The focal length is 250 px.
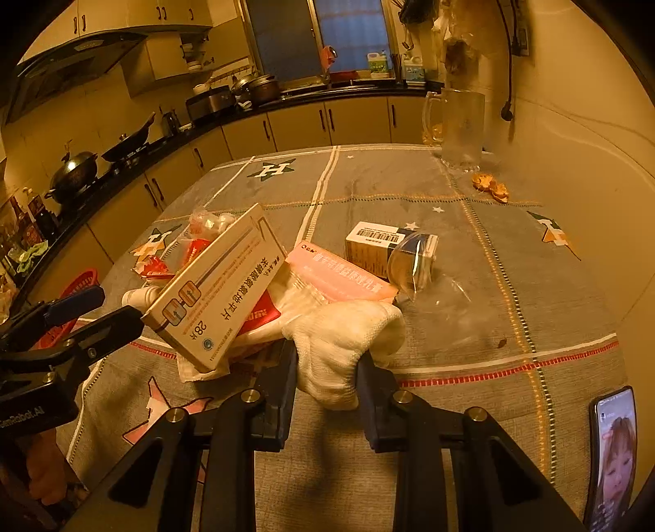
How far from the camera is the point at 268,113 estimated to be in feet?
4.193

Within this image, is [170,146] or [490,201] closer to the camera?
[490,201]

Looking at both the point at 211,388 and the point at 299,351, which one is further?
the point at 211,388

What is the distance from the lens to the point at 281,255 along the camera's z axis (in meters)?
0.189

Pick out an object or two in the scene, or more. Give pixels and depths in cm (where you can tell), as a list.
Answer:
- glass mug (459,127)
- small blue-white box (377,244): 20.1 cm
- pink packet (340,274): 20.0 cm
- clear plastic bag (442,295)
- white crumpled cloth (348,340): 10.5 cm
- long white medicine box (217,282): 14.2 cm

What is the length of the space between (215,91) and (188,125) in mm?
343

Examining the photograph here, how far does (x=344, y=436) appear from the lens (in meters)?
0.133

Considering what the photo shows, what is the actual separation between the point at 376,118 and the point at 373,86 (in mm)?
262

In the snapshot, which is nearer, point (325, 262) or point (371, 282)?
point (371, 282)

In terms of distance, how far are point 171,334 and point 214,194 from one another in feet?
1.312

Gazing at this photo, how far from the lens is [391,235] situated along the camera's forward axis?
8.17 inches

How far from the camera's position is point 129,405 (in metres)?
0.158

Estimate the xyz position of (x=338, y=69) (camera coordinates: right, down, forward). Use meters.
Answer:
(0.119, -1.635, 1.404)

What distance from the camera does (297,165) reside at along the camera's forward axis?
0.463 m

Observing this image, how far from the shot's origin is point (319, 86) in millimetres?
1449

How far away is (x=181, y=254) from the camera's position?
1.001ft

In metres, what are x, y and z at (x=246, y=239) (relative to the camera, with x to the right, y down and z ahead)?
(-0.052, -0.029, 0.163)

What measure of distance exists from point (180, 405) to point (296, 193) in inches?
12.74
